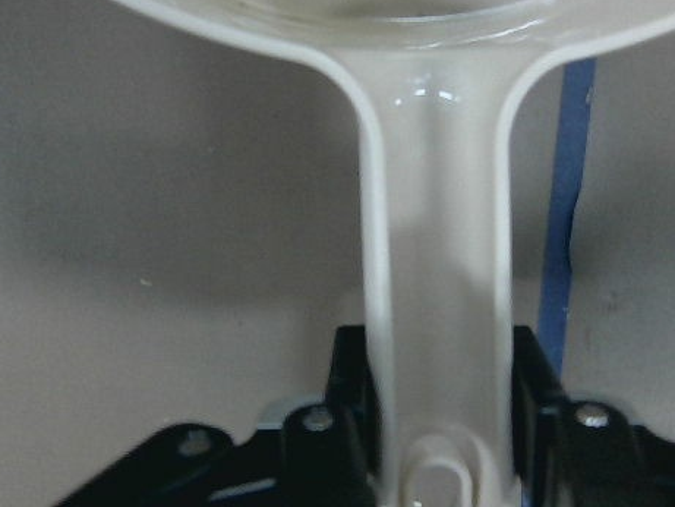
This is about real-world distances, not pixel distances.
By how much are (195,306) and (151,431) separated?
41 mm

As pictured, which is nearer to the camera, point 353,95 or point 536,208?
point 353,95

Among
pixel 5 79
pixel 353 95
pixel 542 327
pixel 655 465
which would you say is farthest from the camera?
pixel 542 327

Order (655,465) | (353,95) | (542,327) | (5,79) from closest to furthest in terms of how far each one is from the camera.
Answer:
1. (655,465)
2. (353,95)
3. (5,79)
4. (542,327)

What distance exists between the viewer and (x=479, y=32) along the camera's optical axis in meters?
0.165

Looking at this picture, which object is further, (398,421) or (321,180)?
(321,180)

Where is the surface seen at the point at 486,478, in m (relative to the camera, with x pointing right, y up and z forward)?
(0.031, -0.047, 0.141)

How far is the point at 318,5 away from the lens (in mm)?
173

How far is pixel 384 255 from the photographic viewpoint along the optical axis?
14.0 cm

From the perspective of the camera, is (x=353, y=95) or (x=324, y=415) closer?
(x=324, y=415)

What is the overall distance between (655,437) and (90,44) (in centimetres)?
17.8

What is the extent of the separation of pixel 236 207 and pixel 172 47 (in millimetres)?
51

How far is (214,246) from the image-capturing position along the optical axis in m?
0.210

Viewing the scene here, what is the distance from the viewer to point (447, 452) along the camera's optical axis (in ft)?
0.468

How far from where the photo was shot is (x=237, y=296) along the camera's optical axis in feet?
0.696

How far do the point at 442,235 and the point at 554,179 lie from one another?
0.090 m

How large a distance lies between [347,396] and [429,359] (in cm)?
2.6

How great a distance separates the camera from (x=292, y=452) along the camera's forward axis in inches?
4.03

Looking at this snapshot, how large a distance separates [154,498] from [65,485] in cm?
14.2

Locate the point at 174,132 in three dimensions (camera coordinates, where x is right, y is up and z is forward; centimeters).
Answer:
(-4.8, 3.6, 20.4)

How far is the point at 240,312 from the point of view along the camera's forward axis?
0.699ft

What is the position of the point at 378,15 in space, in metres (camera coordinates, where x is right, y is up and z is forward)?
(0.011, 0.062, 0.174)

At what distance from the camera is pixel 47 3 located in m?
0.197
